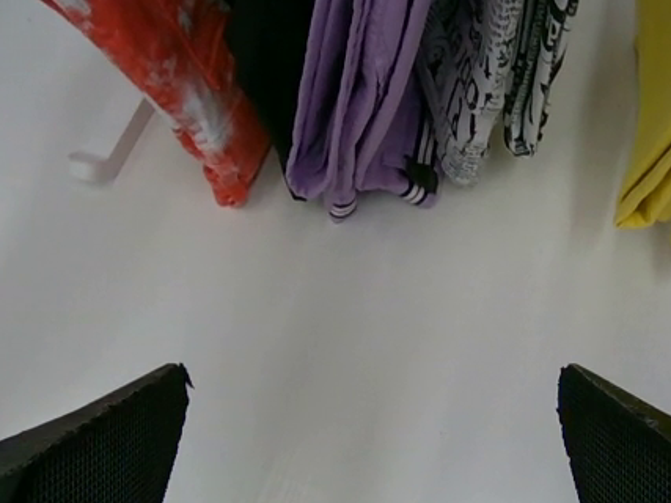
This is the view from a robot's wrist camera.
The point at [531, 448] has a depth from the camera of 40.9 cm.
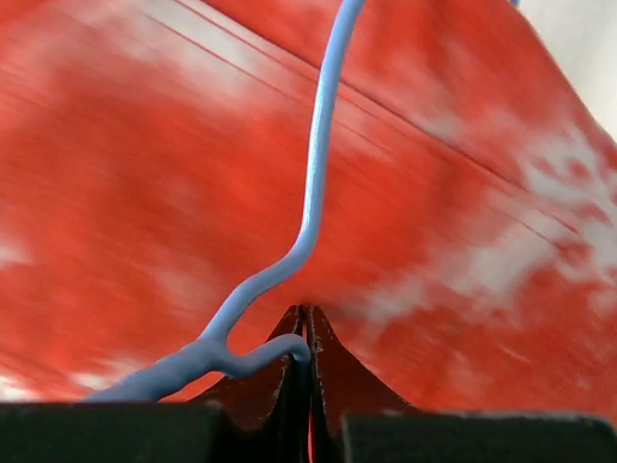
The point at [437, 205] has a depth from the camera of 15.5 cm.
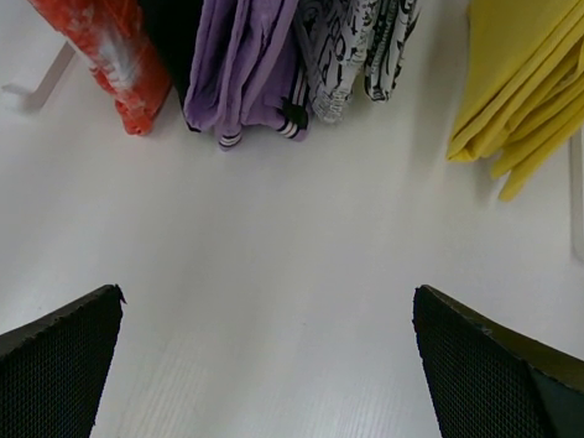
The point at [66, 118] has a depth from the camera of 47.8 cm.
